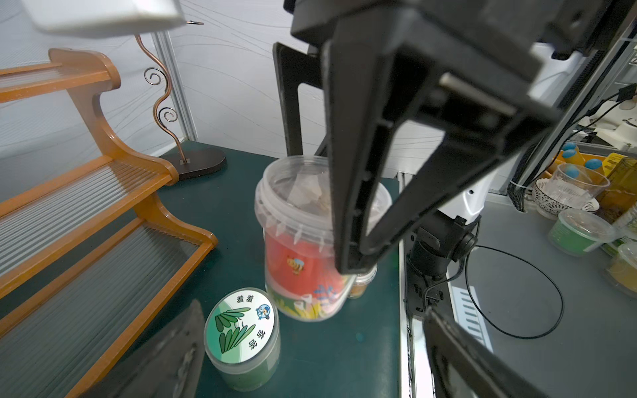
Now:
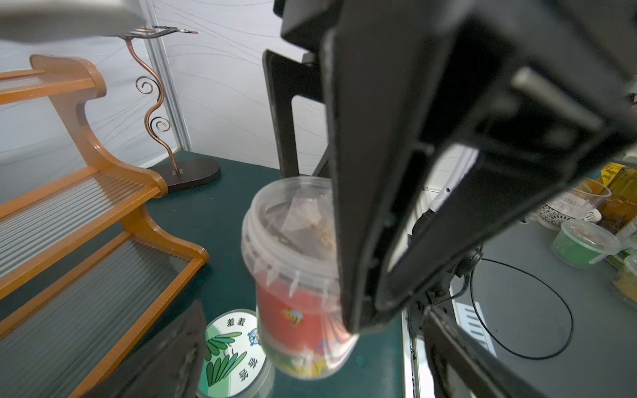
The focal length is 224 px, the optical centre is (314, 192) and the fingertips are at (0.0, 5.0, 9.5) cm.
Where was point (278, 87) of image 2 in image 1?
[286, 75]
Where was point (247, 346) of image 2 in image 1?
[256, 320]
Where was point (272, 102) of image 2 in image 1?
[280, 88]
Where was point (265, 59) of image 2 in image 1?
[275, 51]
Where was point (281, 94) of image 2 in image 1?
[288, 81]
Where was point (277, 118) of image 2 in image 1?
[285, 103]
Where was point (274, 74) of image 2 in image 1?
[283, 64]
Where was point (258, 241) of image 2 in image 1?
[269, 203]
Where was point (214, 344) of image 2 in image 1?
[225, 318]
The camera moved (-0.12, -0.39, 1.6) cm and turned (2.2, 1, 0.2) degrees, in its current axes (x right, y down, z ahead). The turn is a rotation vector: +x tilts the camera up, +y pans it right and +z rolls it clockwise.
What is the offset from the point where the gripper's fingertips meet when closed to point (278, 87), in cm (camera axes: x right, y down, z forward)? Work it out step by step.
Match in image 1: (286, 75)
Lens distortion: small
Without the rotation = (286, 75) rotated by (-2.2, -1, -0.2) degrees = (282, 86)
Disparity in x = 282 − 278 = 4 px, too small to triangulate
Estimated depth ≈ 10.7 cm
Right of the camera ≈ -1.7 cm
Down from the camera ≈ -4.7 cm
From the fingertips = (right, down, depth) − fingertips = (-1.7, -4.7, 10.7) − (0.0, 5.0, 9.5) = (-1.7, -9.7, 1.2) cm
Is that point where the fingertips would close? no
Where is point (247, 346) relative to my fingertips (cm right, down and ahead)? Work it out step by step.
Match in image 1: (256, 320)
Lens distortion: small
Without the rotation = (256, 320) rotated by (-2.2, -1, -0.2) degrees = (251, 333)
Disparity in y = 333 − 346 = -13 px
Pixels from centre = 333 − 192 = 141 px
Depth = (focal length × move down − pixels from centre × move ahead) / disparity = (224 × (-0.39) − 141 × 1.6) / (-13) = (-87.36 − 225.6) / (-13) = -312.96 / (-13) = 24.1 cm
Right of the camera ≈ -7.2 cm
Down from the camera ≈ 15.6 cm
From the fingertips = (right, down, depth) − fingertips = (-7.2, 15.6, 24.1) − (0.0, 5.0, 9.5) = (-7.2, 10.6, 14.6) cm
Is that point where the fingertips would close? no
